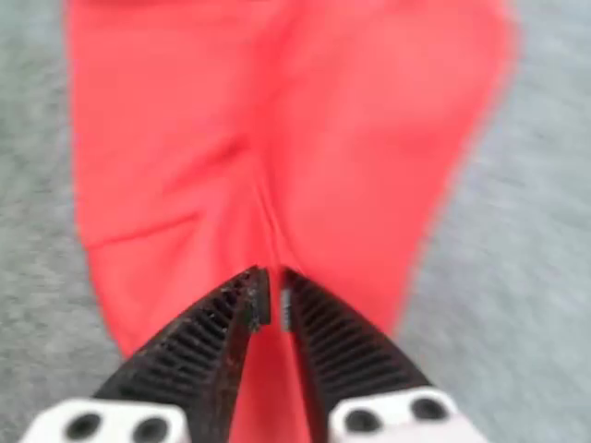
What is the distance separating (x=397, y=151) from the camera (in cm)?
16.4

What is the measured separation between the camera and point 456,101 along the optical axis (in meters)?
0.164

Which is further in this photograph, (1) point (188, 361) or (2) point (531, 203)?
(2) point (531, 203)

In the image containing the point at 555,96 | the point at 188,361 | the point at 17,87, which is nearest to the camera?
the point at 188,361

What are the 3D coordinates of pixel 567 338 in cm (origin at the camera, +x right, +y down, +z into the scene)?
(13.6, 6.0, 20.7)

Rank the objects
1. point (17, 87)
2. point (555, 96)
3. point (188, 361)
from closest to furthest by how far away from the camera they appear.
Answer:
1. point (188, 361)
2. point (17, 87)
3. point (555, 96)

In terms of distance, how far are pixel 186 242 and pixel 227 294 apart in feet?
0.145

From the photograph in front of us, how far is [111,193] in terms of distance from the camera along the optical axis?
0.496 feet

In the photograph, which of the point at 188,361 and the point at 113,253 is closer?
the point at 188,361

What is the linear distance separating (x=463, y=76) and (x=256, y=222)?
0.098 metres

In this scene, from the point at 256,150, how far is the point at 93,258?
7.2 centimetres

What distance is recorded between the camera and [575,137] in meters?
0.186

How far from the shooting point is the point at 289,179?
0.158 m

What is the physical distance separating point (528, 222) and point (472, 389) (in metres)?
0.083

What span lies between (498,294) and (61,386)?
19.2 cm

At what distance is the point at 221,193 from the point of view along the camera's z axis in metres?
0.158

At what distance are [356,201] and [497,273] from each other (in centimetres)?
8.1

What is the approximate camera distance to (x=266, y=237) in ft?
0.521

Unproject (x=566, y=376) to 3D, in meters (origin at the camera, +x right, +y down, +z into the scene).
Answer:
(0.139, 0.081, 0.211)

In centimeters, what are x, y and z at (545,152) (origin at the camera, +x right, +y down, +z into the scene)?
(11.2, -2.8, 18.5)

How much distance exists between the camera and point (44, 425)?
71 mm

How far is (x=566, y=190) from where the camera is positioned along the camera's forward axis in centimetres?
19.0
